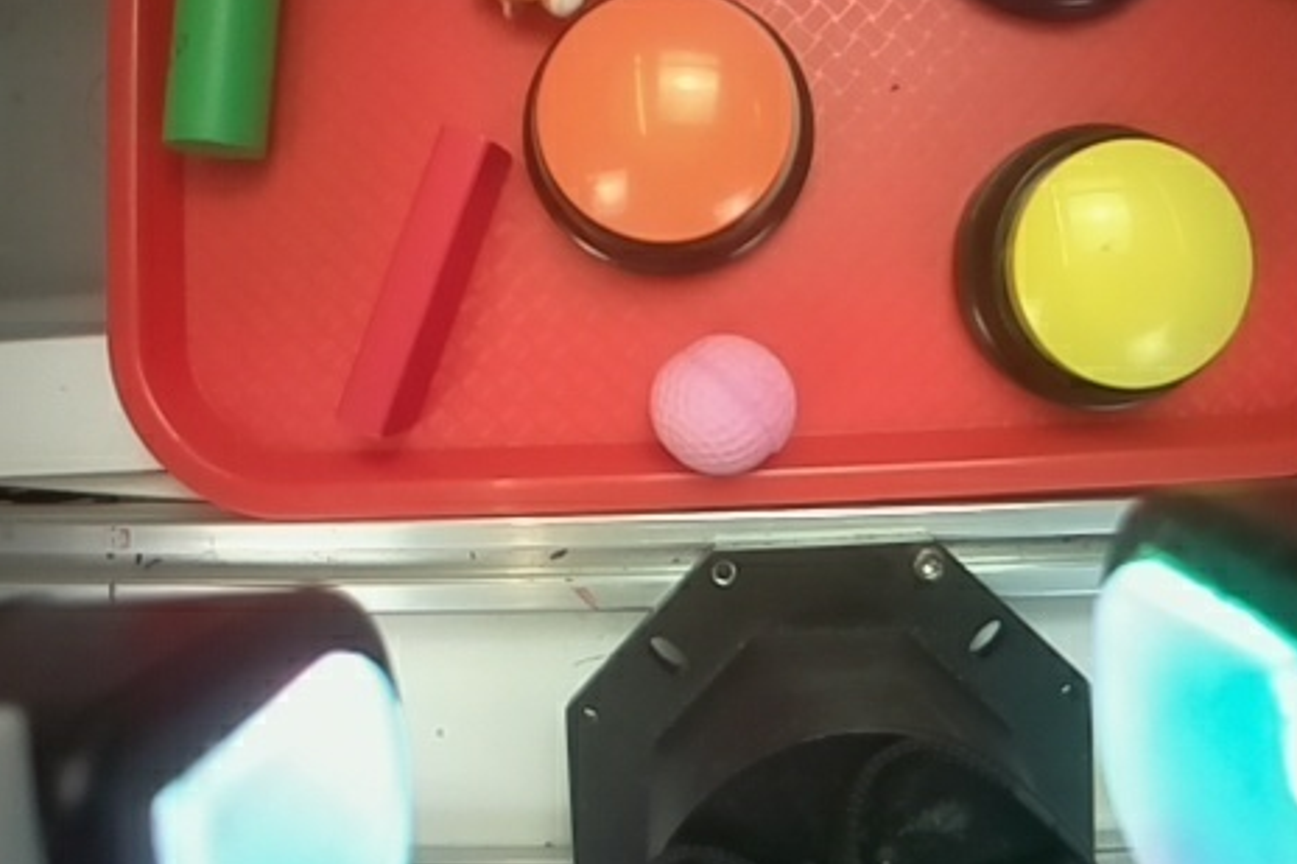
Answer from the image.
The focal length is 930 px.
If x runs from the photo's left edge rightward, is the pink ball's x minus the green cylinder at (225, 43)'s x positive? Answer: yes
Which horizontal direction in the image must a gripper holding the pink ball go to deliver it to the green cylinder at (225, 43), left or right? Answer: left
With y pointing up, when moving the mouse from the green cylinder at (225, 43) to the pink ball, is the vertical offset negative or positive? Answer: negative
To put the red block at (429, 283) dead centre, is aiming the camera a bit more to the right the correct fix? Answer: no
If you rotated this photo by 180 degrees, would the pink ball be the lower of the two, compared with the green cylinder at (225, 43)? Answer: no
